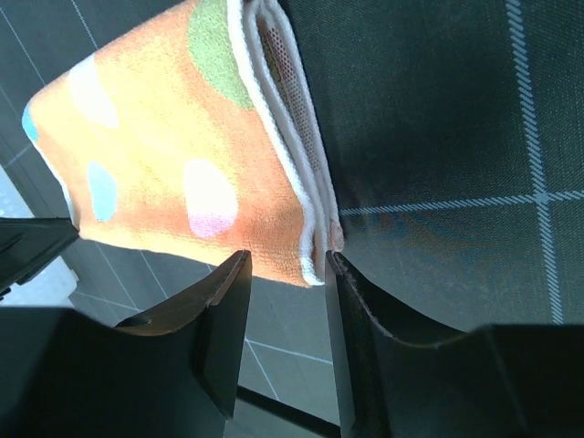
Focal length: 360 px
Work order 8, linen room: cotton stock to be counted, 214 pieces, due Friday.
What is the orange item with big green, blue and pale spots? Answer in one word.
Towel
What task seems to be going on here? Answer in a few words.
Folding a towel
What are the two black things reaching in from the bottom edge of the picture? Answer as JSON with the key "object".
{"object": "gripper fingers"}
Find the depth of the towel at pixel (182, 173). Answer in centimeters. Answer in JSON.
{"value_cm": 19.6}
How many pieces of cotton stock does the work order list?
The work order lists 214 pieces.
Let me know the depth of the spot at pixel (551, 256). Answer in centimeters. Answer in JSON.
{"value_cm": 12.0}
